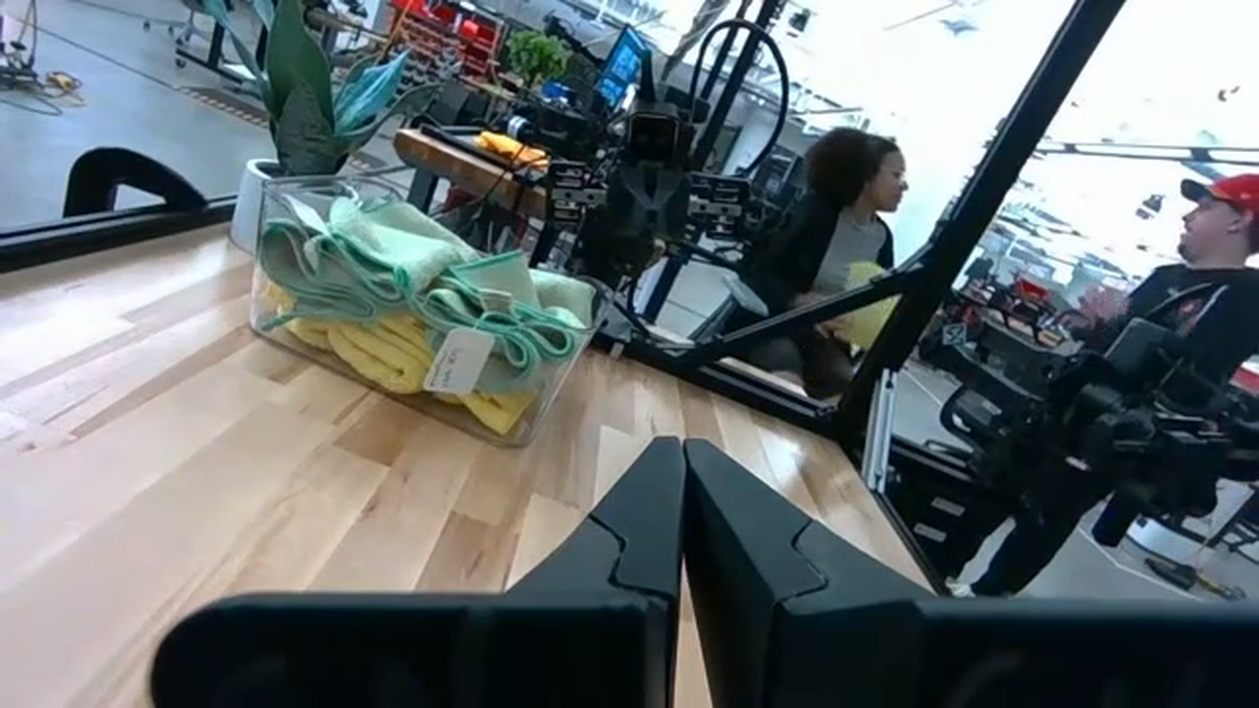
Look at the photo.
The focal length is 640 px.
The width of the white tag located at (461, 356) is 3.3cm.
